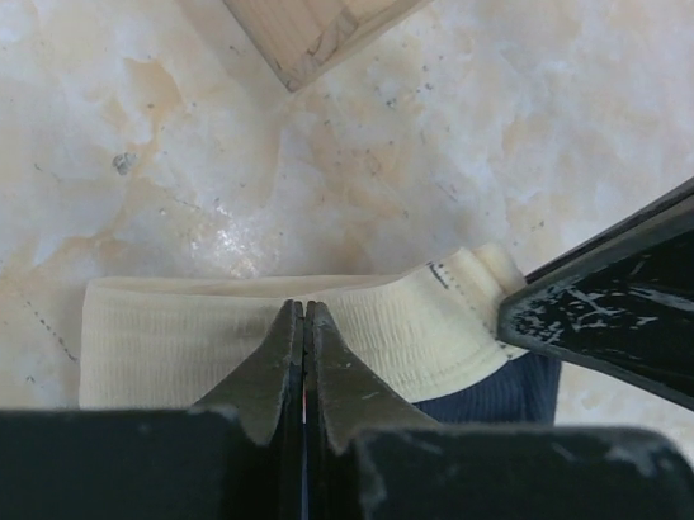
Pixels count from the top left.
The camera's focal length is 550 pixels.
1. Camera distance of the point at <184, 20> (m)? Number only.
0.175
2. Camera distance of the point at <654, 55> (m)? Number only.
0.294
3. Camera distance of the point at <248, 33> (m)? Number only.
0.185
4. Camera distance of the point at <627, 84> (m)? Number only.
0.280
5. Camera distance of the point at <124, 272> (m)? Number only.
0.158
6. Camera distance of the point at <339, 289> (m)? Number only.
0.156
